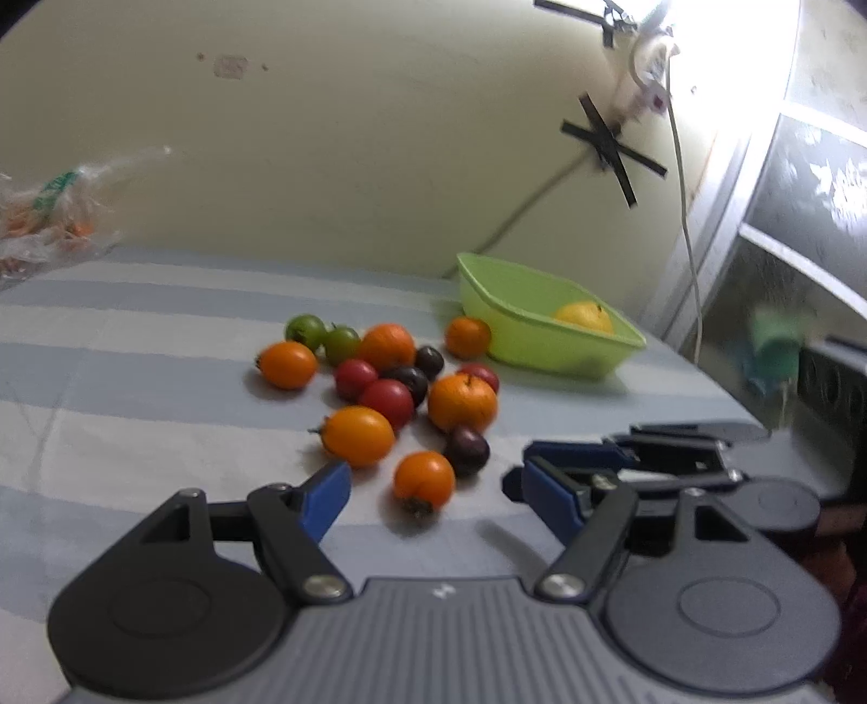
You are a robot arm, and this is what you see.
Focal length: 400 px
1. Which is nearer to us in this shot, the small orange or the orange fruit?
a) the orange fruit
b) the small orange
a) the orange fruit
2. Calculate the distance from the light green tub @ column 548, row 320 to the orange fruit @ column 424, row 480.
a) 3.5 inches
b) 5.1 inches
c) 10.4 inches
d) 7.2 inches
d) 7.2 inches
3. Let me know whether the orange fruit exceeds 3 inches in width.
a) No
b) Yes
a) No
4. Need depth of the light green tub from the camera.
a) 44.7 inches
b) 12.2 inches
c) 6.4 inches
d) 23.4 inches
b) 12.2 inches
